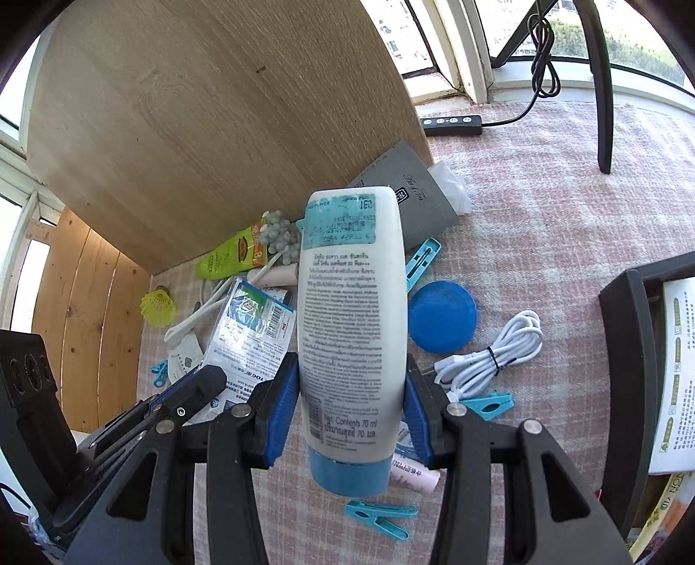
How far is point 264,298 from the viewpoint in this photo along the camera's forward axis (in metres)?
0.226

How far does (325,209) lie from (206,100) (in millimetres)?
125

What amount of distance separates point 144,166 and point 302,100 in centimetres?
15.6

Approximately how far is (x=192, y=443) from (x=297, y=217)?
188 millimetres

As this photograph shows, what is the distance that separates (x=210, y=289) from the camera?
0.324 m

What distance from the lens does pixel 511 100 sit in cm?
18.6

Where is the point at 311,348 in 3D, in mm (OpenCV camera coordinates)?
(-14, 22, 99)

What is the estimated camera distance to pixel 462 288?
6.76 inches

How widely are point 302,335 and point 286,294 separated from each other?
154mm

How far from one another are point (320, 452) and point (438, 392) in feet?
0.192

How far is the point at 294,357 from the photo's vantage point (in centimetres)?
10.9

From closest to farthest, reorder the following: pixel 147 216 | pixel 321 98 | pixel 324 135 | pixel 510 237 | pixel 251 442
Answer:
1. pixel 251 442
2. pixel 321 98
3. pixel 324 135
4. pixel 510 237
5. pixel 147 216

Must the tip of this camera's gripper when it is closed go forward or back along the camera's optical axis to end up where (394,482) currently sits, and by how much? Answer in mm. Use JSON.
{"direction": "forward", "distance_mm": 26}

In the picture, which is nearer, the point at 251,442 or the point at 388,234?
the point at 251,442

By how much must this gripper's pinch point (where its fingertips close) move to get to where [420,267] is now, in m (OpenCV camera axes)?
(0.052, -0.053, 0.062)

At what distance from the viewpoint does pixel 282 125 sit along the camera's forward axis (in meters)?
0.141

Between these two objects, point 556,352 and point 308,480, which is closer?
point 556,352

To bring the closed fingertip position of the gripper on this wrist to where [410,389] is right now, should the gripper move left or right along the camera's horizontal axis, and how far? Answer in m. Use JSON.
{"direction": "right", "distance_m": 0.021}

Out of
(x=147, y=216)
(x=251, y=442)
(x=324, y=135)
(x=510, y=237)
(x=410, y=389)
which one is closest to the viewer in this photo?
(x=251, y=442)

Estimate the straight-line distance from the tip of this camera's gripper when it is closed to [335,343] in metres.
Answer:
0.041

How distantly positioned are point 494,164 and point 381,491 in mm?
255

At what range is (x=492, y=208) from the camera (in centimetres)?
18.5

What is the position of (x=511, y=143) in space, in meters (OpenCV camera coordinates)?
(0.153, -0.137, 0.189)

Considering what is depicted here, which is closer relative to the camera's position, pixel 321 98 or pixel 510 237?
pixel 321 98

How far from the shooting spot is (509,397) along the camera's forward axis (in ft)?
0.454

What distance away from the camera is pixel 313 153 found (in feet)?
0.522

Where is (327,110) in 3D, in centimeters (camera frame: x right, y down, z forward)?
(-1.2, -10.4, 13.0)
